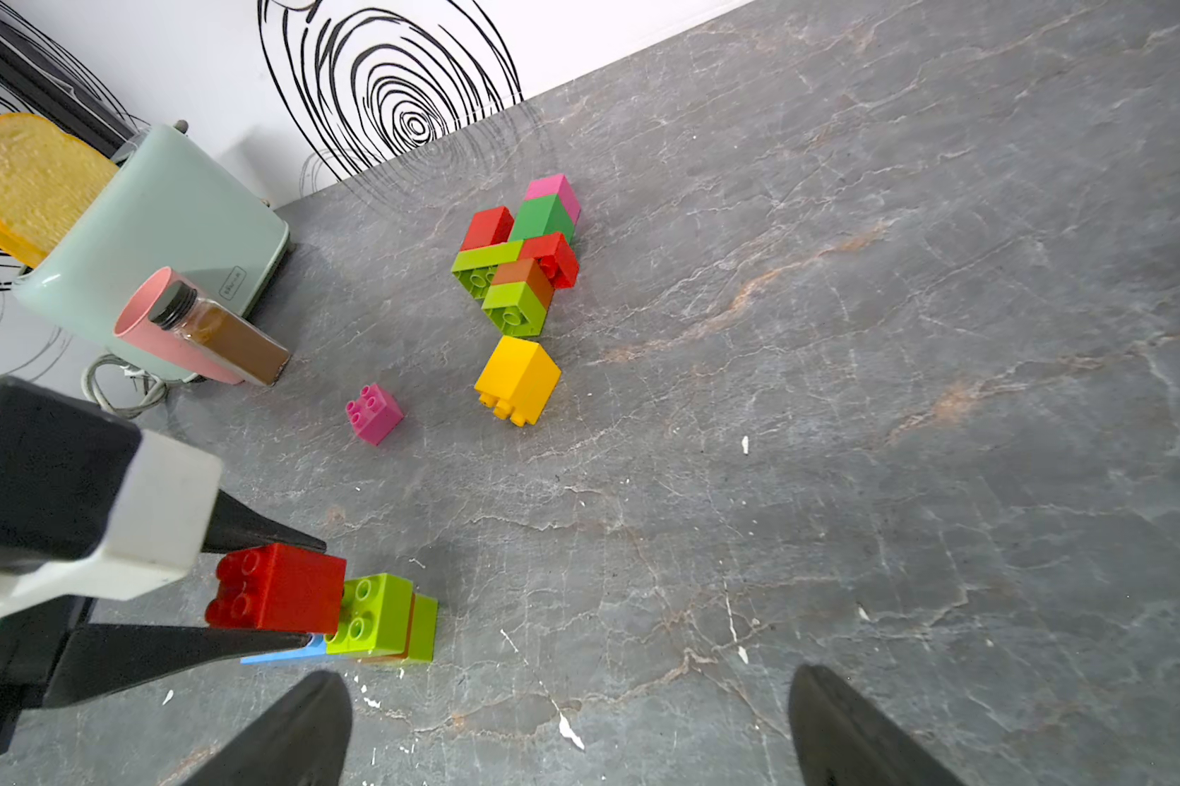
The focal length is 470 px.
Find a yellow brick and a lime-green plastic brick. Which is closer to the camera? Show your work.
Yellow brick: pixel (518, 380), depth: about 28.3 cm
Lime-green plastic brick: pixel (377, 597), depth: about 22.5 cm
Comparison: 22.5 < 28.3
Closer to the camera: lime-green plastic brick
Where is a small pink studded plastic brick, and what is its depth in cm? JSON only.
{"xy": [372, 413], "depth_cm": 35.7}
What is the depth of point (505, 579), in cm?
26.5
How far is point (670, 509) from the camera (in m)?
0.24
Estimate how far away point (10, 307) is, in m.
0.59
